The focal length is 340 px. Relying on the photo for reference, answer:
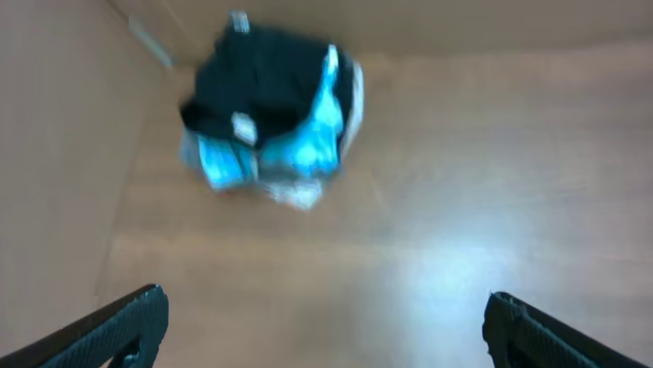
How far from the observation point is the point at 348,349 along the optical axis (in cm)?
47.9

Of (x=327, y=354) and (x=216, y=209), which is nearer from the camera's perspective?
(x=327, y=354)

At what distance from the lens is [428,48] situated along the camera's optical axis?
0.637m

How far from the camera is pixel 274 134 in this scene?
44.2cm

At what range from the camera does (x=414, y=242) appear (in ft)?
1.704

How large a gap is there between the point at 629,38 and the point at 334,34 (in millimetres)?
523

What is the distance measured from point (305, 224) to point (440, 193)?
0.227 metres

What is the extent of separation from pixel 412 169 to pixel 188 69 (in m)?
0.536

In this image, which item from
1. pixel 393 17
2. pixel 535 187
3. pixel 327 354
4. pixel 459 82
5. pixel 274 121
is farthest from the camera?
pixel 459 82

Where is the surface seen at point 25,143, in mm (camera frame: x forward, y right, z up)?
(471, -427, 57)

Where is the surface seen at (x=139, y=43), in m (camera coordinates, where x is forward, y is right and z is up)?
(0.681, -0.383, 0.287)

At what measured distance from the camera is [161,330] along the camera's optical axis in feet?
0.306

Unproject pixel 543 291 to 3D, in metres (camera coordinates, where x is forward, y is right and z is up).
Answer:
(0.465, 0.305, -0.151)

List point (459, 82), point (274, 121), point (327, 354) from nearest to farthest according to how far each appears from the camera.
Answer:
point (274, 121) < point (327, 354) < point (459, 82)

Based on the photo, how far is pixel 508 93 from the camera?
0.589m

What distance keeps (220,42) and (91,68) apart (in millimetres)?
260

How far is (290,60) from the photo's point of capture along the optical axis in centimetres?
47.4

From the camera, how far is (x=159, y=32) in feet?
2.145

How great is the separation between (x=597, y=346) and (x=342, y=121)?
46.4 centimetres

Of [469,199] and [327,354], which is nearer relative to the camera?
[327,354]

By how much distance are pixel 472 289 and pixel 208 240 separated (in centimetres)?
43.0

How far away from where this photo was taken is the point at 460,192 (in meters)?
0.538

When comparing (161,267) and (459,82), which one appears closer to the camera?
(161,267)
